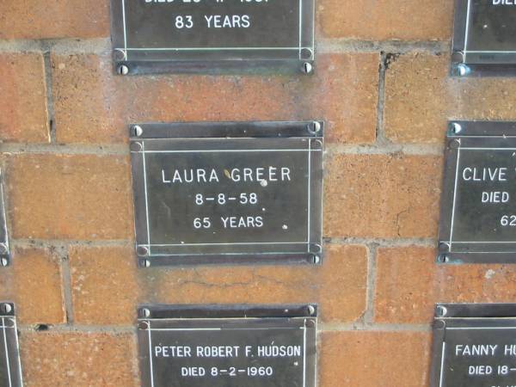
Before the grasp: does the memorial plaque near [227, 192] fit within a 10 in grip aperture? Yep.
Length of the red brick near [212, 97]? Approximately 8.9 in.
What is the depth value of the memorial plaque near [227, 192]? Approximately 22.8 in.
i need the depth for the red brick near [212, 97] Approximately 22.5 in.
